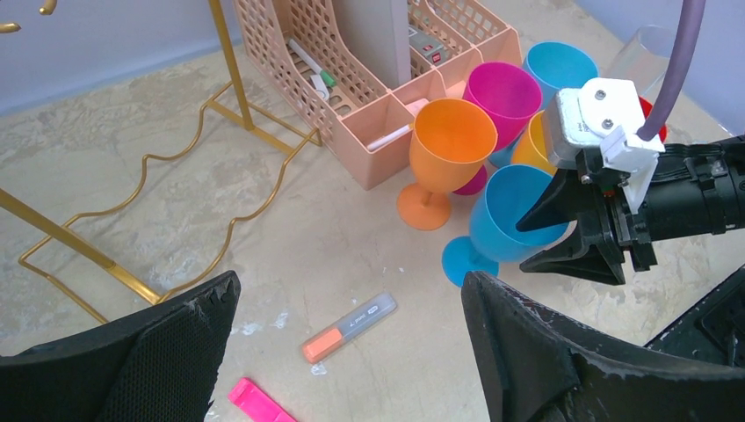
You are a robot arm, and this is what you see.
Printed on a clear overhead transparency and flipped over, which side of the orange cap at (327,342) would the orange goblet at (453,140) show up on, left or right? left
Which side of the image has the magenta cup at (502,90) in it, left or right? right
Reading the picture as a north-up map, is the orange goblet further south than the orange cap at (327,342)? no
Counting objects from the left edge of the photo, would the yellow cup at (529,154) be counted before the orange cap at (327,342)? no
To set a sponge in the same half of the image as the magenta cup at (502,90), should the robot put it in the right or left half? right
